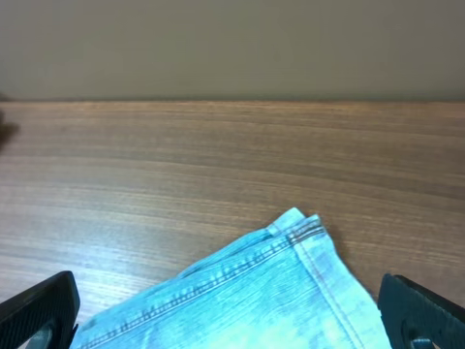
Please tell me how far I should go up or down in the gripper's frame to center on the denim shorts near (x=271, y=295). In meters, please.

down: 0.144 m

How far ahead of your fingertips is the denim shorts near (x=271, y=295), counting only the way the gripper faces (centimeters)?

approximately 13.8 cm

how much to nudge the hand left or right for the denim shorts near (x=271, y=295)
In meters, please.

right: 0.032 m

